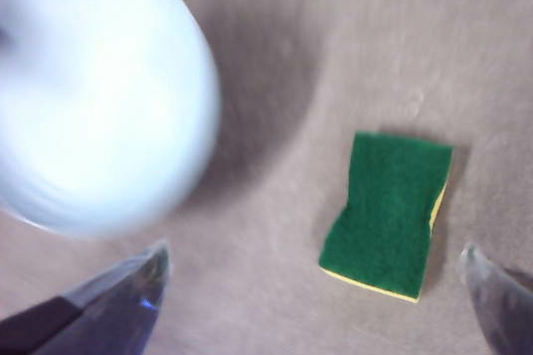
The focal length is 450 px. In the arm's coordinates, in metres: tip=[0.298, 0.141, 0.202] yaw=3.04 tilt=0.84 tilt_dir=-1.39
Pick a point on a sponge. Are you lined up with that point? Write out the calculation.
Sponge: pixel (388, 214)
Spot straight below the gripper: (396, 321)
Gap right in the image ≈ 0.004 m
Gap up in the image ≈ 0.063 m
Image right, in the arm's axes = (cos(yaw), sin(yaw)) = (cos(3.04), sin(3.04)) = (-0.995, 0.101)
Image up, in the arm's axes = (-sin(yaw), cos(yaw)) = (-0.101, -0.995)
Move = gap right × image right + gap up × image up = 0.004 × (-0.995, 0.101) + 0.063 × (-0.101, -0.995) = (-0.010, -0.062) m
Goal = tip + move = (0.298, 0.141) + (-0.010, -0.062) = (0.288, 0.079) m
Distance to move = √((-0.010)² + (-0.062)²) = 0.063 m
Lined up (within 0.02 m)? 0.063 ≥ 0.02, so no
